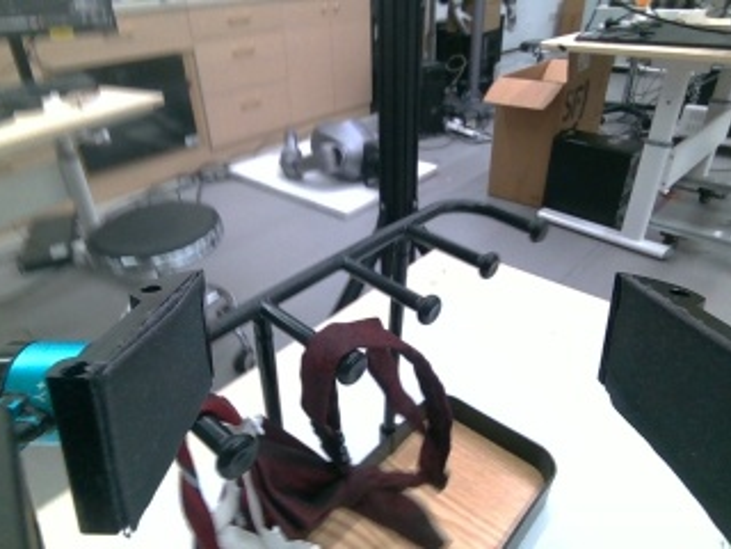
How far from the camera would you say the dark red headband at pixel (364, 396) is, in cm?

Around 40.5 cm.

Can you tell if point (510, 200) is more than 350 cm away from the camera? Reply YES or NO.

NO

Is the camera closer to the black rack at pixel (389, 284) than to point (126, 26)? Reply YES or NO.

YES

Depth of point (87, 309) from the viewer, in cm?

Close to 160.8 cm.

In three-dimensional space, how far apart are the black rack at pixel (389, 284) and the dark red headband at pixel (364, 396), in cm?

~22.4 cm

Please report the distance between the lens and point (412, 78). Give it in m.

The camera is 1.280 m from point (412, 78).

